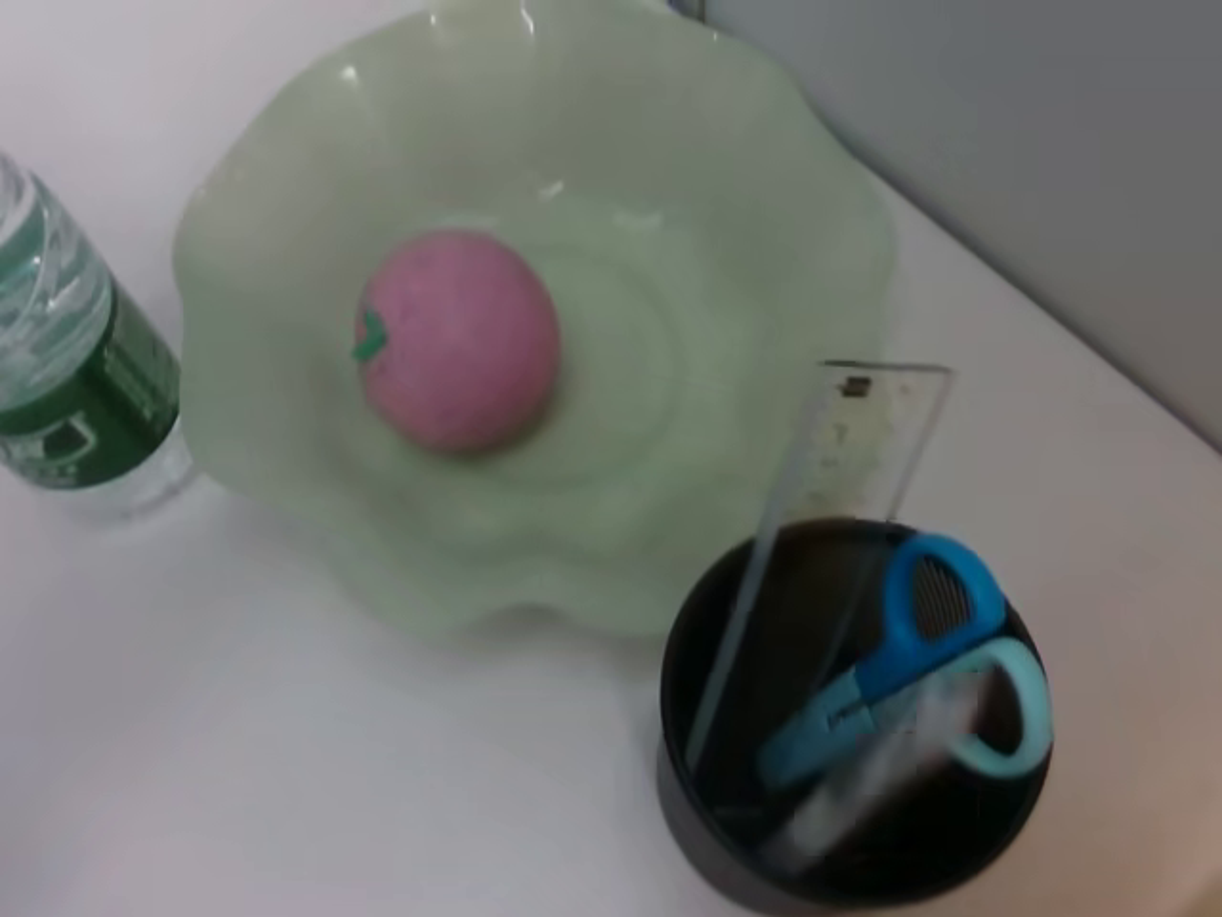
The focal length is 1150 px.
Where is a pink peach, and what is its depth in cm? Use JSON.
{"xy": [461, 342], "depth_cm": 33.5}
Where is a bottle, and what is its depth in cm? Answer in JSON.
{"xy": [67, 365], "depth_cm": 30.1}
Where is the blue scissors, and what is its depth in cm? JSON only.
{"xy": [917, 633], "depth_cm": 26.3}
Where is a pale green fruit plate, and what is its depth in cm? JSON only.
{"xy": [764, 213], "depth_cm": 38.2}
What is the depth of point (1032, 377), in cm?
39.3
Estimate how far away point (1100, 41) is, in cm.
31.9
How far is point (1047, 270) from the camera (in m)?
0.393
